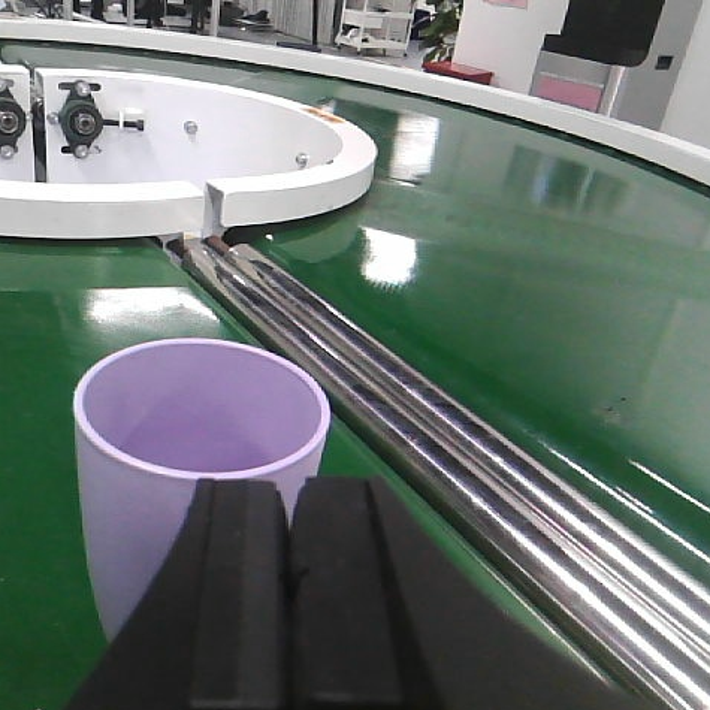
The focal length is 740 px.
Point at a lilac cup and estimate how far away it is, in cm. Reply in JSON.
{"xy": [174, 411], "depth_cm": 26.8}
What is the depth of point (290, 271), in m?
0.606
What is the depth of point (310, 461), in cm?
21.8
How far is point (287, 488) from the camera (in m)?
0.217
